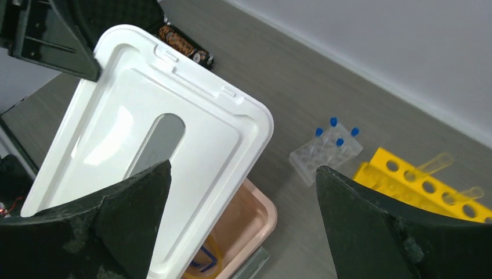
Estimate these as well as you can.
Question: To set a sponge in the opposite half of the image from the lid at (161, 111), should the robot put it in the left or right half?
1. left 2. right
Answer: 2.

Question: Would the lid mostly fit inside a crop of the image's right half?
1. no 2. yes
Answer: 1.

